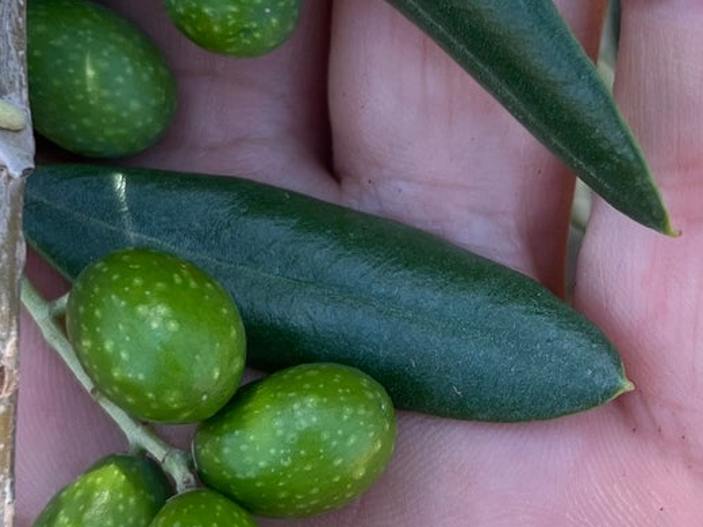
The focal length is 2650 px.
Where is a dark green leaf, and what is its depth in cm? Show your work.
Pixel: (341, 291)
Opposite edges: (34, 181), (622, 389)
Size in pixels = √((622 − 34)² + (389 − 181)²) = 624 px
Actual size ≈ 4.8 cm
Distance = focal length × actual size / size in pixels = 2650 × 4.8 / 624 = 20.4 cm
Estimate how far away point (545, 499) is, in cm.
21.9
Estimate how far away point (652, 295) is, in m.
0.221
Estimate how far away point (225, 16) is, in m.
0.206
